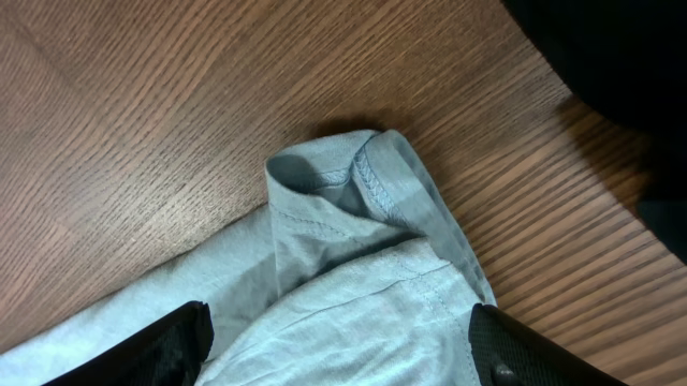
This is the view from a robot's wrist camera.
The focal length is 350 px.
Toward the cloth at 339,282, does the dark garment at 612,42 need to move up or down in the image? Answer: Down.
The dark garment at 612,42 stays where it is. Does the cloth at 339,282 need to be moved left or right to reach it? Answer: Right.
